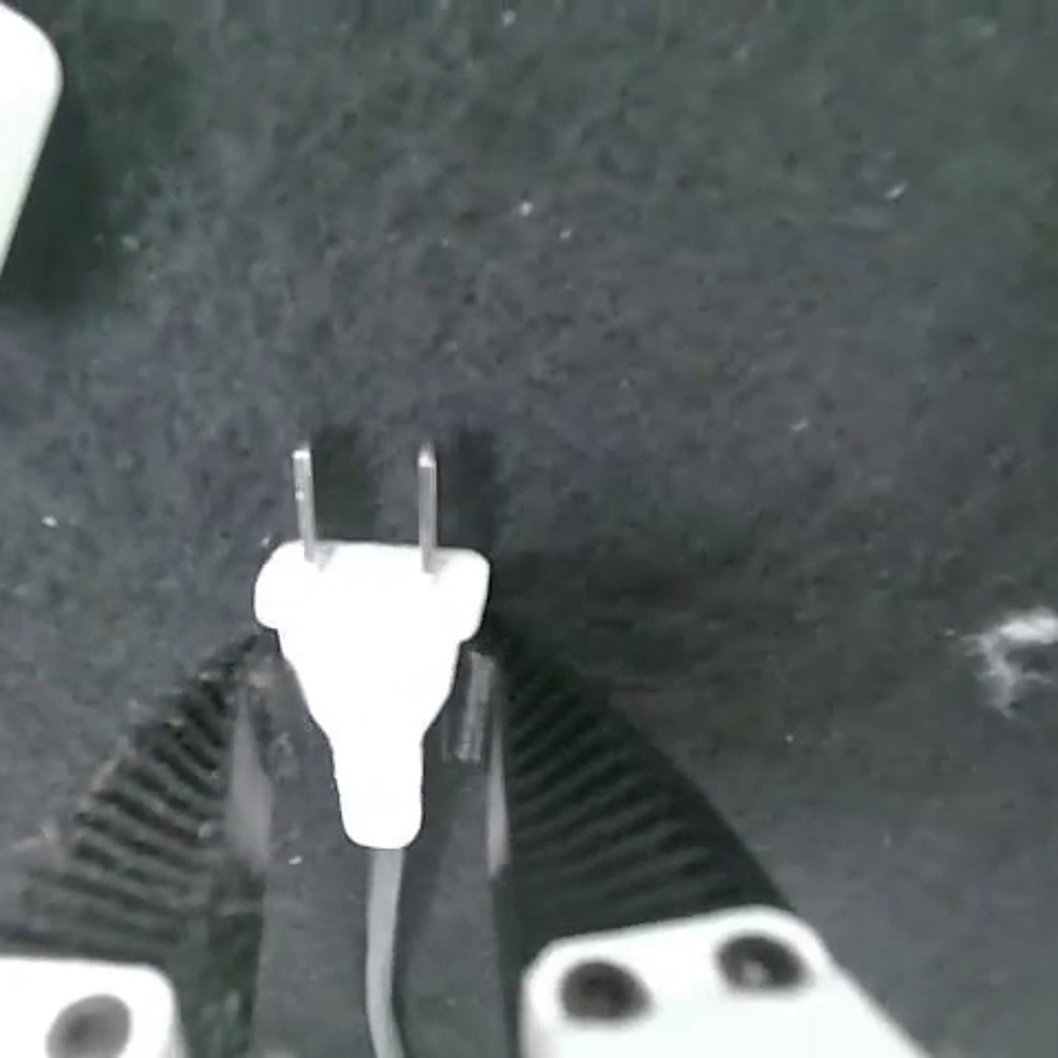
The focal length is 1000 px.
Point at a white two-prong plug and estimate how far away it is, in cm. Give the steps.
Location: (373, 618)
Opposite edges: (257, 606), (455, 664)
Span in the image = sqrt((455 - 257)^2 + (664 - 606)^2) = 206 px
Real span ≈ 2.4 cm
Depth = focal length * real span / span in the image = 1000 * 2.4 / 206 = 11.7 cm
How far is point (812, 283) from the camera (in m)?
0.094
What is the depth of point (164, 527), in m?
0.116
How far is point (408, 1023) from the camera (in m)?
0.159
